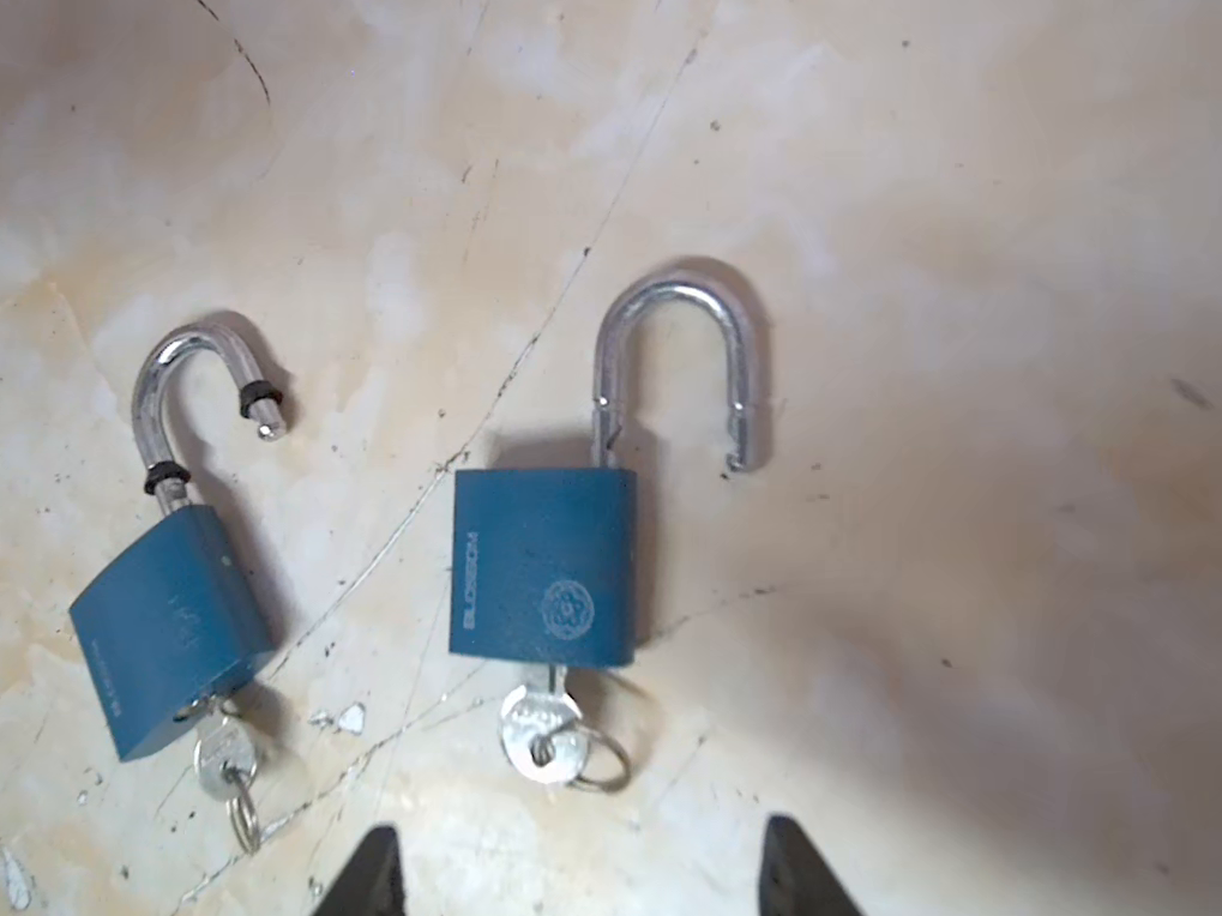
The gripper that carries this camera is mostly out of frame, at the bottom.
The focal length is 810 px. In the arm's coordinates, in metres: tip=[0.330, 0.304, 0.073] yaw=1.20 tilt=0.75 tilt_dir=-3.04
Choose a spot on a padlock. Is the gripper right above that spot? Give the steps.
Padlock: at (546, 576)
Going straight down, the gripper lands at: (690, 769)
Offset right in the picture ≈ -0.023 m
Offset up in the picture ≈ 0.033 m
Picture right, in the arm's axes = (cos(yaw), sin(yaw)) = (cos(1.20), sin(1.20)) = (0.362, 0.932)
Picture up, in the arm's axes = (-sin(yaw), cos(yaw)) = (-0.932, 0.362)
Move = offset right × picture right + offset up × picture up = -0.023 × (0.362, 0.932) + 0.033 × (-0.932, 0.362) = (-0.039, -0.009) m
New position = tip + move = (0.330, 0.304) + (-0.039, -0.009) = (0.291, 0.295) m
Length of the move = √((-0.039)² + (-0.009)²) = 0.040 m
Lined up (within 0.02 m)? 0.040 ≥ 0.02, so no
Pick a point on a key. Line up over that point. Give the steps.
Key: at (222, 752)
Going straight down, the gripper lands at: (690, 769)
Offset right in the picture ≈ -0.106 m
Offset up in the picture ≈ -0.004 m
Picture right, in the arm's axes = (cos(yaw), sin(yaw)) = (cos(1.20), sin(1.20)) = (0.362, 0.932)
Picture up, in the arm's axes = (-sin(yaw), cos(yaw)) = (-0.932, 0.362)
Move = offset right × picture right + offset up × picture up = -0.106 × (0.362, 0.932) + (-0.004) × (-0.932, 0.362) = (-0.035, -0.100) m
New position = tip + move = (0.330, 0.304) + (-0.035, -0.100) = (0.295, 0.204) m
Length of the move = √((-0.035)² + (-0.100)²) = 0.106 m
Lined up before the move (within 0.02 m)? 0.106 ≥ 0.02, so no
